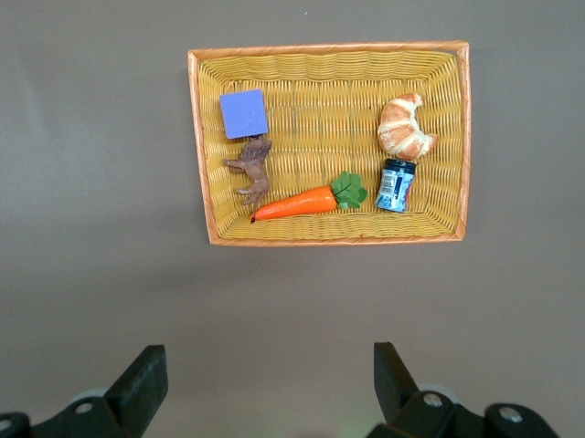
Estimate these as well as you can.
Query: How much distance separates the camera from the croissant near 400,137? [m]
Result: 0.519
Query: How much distance separates the camera from the yellow woven tray near 327,91? [m]
Result: 0.545
Query: How much distance separates the camera from the purple cube near 242,109? [m]
Result: 0.497
Query: How far does the yellow woven tray near 327,91 extend at its longest? [m]
Result: 0.387
Query: Does the purple cube near 242,109 measure less than 0.03 m from side to side?
Result: No
Query: For the log: distance between the purple cube near 242,109 and the yellow woven tray near 327,91? [m]
Result: 0.140
Query: Can the hand, opened 0.4 m, get around the yellow woven tray near 327,91?
Result: Yes
